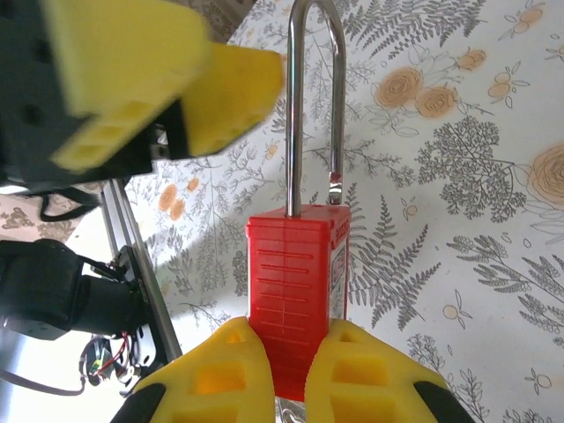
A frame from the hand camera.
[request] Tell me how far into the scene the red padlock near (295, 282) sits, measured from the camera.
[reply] Roughly 0.077 m.
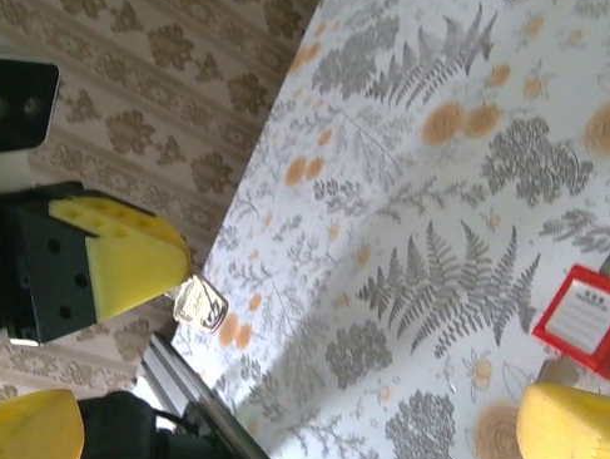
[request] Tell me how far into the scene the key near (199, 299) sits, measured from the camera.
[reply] Roughly 0.208 m.
